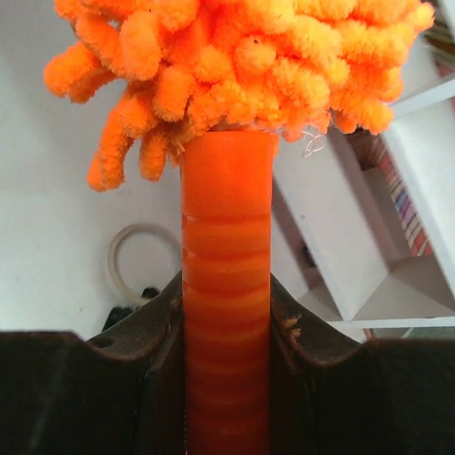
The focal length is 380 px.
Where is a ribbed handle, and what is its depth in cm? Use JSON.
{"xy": [227, 166], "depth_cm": 8.6}
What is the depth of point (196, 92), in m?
0.079
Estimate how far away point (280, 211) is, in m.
0.560
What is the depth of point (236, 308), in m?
0.092
